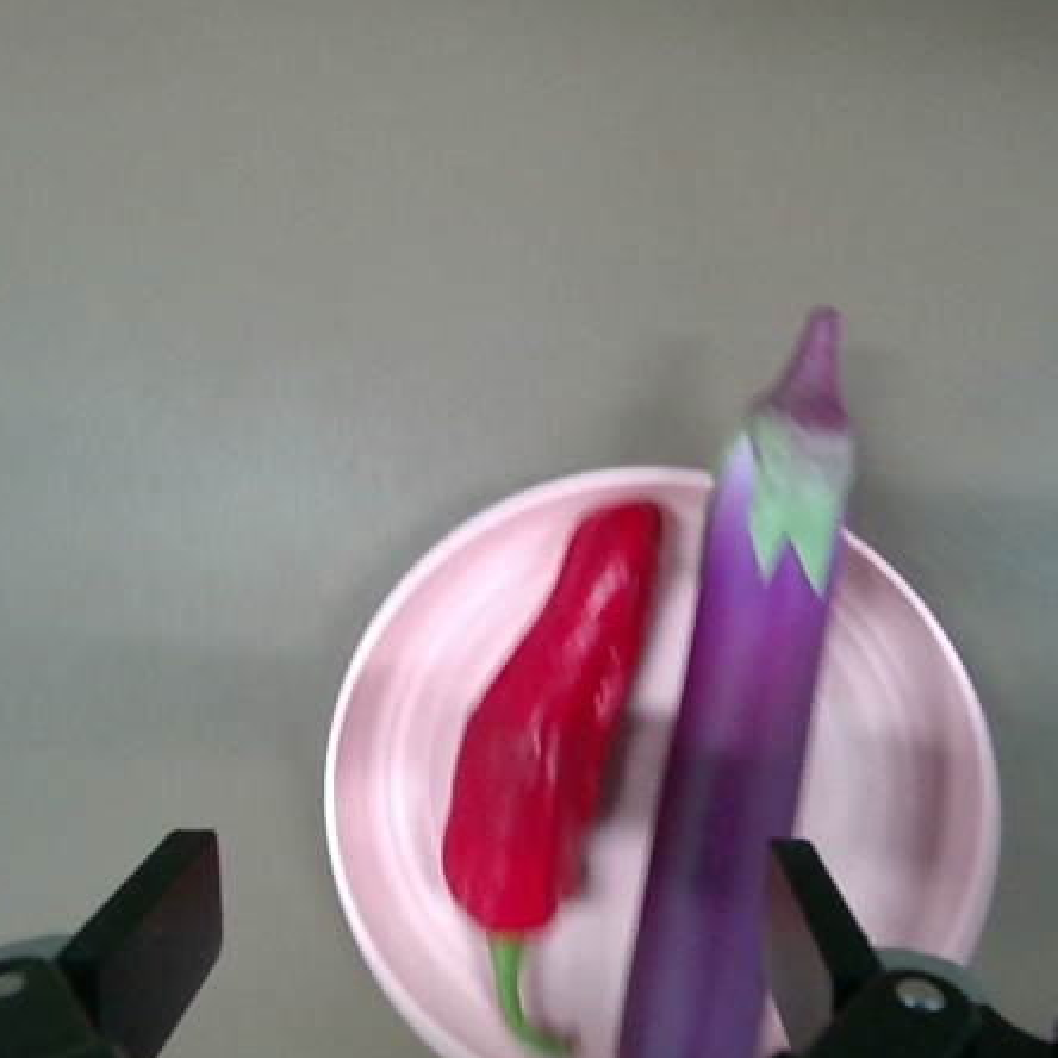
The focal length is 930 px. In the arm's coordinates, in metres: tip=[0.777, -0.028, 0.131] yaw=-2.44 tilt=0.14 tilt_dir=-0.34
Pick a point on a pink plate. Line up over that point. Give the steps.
Pink plate: at (901, 794)
Going straight down, the gripper lands at: (540, 772)
Offset right in the picture ≈ 0.109 m
Offset up in the picture ≈ -0.014 m
Picture right, in the arm's axes = (cos(yaw), sin(yaw)) = (cos(-2.44), sin(-2.44)) = (-0.764, -0.645)
Picture up, in the arm's axes = (-sin(yaw), cos(yaw)) = (0.645, -0.764)
Move = offset right × picture right + offset up × picture up = 0.109 × (-0.764, -0.645) + (-0.014) × (0.645, -0.764) = (-0.092, -0.060) m
Goal = tip + move = (0.777, -0.028) + (-0.092, -0.060) = (0.685, -0.088) m
Distance to move = √((-0.092)² + (-0.060)²) = 0.110 m
Lined up before the move (within 0.02 m)? 0.110 ≥ 0.02, so no
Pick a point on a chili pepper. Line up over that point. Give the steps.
Chili pepper: at (534, 744)
Going straight down, the gripper lands at: (540, 772)
Offset right in the picture ≈ -0.001 m
Offset up in the picture ≈ 0.008 m
Picture right, in the arm's axes = (cos(yaw), sin(yaw)) = (cos(-2.44), sin(-2.44)) = (-0.764, -0.645)
Picture up, in the arm's axes = (-sin(yaw), cos(yaw)) = (0.645, -0.764)
Move = offset right × picture right + offset up × picture up = -0.001 × (-0.764, -0.645) + 0.008 × (0.645, -0.764) = (0.006, -0.005) m
Goal = tip + move = (0.777, -0.028) + (0.006, -0.005) = (0.783, -0.033) m
Distance to move = √(0.006² + (-0.005)²) = 0.008 m
Lined up before the move (within 0.02 m)? 0.008 < 0.02, so yes
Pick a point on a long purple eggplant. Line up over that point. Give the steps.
Long purple eggplant: at (773, 544)
Going straight down, the gripper lands at: (540, 772)
Offset right in the picture ≈ 0.062 m
Offset up in the picture ≈ 0.063 m
Picture right, in the arm's axes = (cos(yaw), sin(yaw)) = (cos(-2.44), sin(-2.44)) = (-0.764, -0.645)
Picture up, in the arm's axes = (-sin(yaw), cos(yaw)) = (0.645, -0.764)
Move = offset right × picture right + offset up × picture up = 0.062 × (-0.764, -0.645) + 0.063 × (0.645, -0.764) = (-0.007, -0.088) m
Goal = tip + move = (0.777, -0.028) + (-0.007, -0.088) = (0.770, -0.116) m
Distance to move = √((-0.007)² + (-0.088)²) = 0.088 m
Lined up before the move (within 0.02 m)? 0.088 ≥ 0.02, so no
